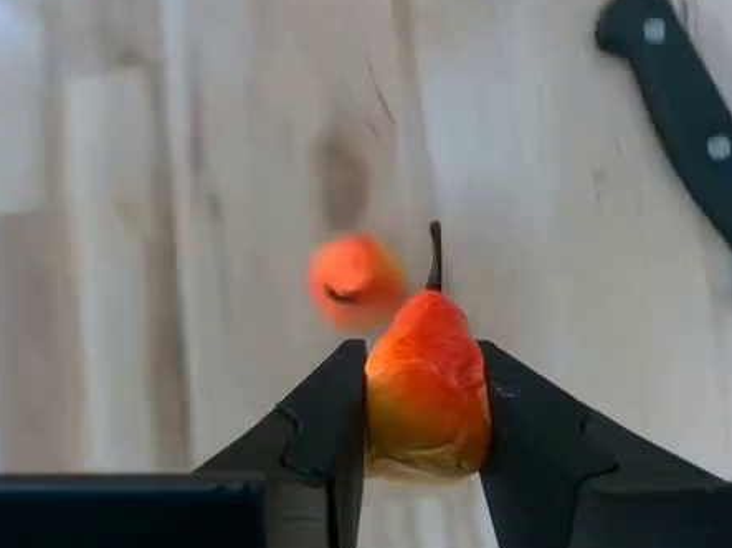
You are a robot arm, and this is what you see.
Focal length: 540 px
Seen from the camera, pixel column 615, row 40 lies at a depth of 6.5 in.
The estimated distance from pixel column 584, row 172 to pixel column 711, row 269 is 1.9 in.
Of pixel column 197, row 387 and pixel column 661, row 423, the one sitting further away is pixel column 197, row 387.
Out of pixel column 711, row 269 and pixel column 293, row 400, closest to the camera is pixel column 293, row 400.
Looking through the camera, pixel column 584, row 172 is about 6.8 in away.
